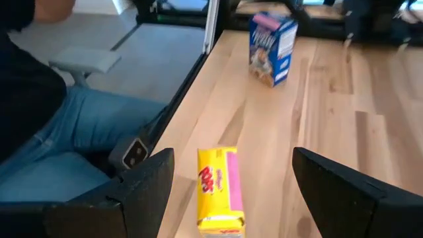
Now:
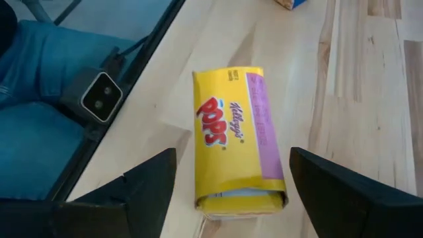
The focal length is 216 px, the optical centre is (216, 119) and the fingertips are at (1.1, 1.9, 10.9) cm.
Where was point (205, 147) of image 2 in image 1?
[202, 194]
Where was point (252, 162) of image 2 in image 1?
[226, 202]
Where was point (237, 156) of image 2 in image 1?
[218, 199]
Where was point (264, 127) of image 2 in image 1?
[234, 183]
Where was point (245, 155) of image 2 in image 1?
[222, 198]
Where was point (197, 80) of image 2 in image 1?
[200, 155]
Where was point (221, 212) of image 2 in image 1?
[210, 229]
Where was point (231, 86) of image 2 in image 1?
[217, 160]
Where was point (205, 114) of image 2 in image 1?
[203, 175]
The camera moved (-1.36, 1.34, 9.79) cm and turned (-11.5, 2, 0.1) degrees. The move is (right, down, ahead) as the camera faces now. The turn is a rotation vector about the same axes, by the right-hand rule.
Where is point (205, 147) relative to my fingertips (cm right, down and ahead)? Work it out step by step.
Match in image 1: (202, 194)
Lens distortion: small, but the point shifts too little to triangulate reliably
Depth ~ 9.7 cm
Right of the camera = (x - centre x) * depth / focal length = (205 - 216) * 9.7 / 216 = -0.5 cm
Down from the camera = (y - centre y) * depth / focal length = (147 - 119) * 9.7 / 216 = 1.3 cm
From the fingertips = (right, down, depth) - fingertips = (-0.5, 1.3, 9.7) - (1.1, 1.9, 10.9) = (-1.6, -0.6, -1.2) cm
Would the fingertips close on that exact spot? yes
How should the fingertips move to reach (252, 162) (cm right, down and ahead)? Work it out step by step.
Match in image 1: (226, 202)
Lens distortion: small
Without the rotation = (226, 202) rotated by (11.5, -2, -0.1) degrees = (218, 155)
Shift in x = 218 - 252 = -34 px
Pixels from centre = 218 - 216 = 2 px
Depth = (focal length * move right - pixels from centre * move ahead) / shift = (216 * (-1.36) - 2 * 9.79) / (-34) = (-293.76 - 19.58) / (-34) = -313.34 / (-34) = 9.2 cm
Right of the camera = (x - centre x) * depth / focal length = (252 - 216) * 9.2 / 216 = 1.5 cm
Down from the camera = (y - centre y) * depth / focal length = (162 - 119) * 9.2 / 216 = 1.8 cm
From the fingertips = (right, down, depth) - fingertips = (1.5, 1.8, 9.2) - (1.1, 1.9, 10.9) = (0.4, -0.1, -1.7) cm
Would the fingertips close on that exact spot? yes
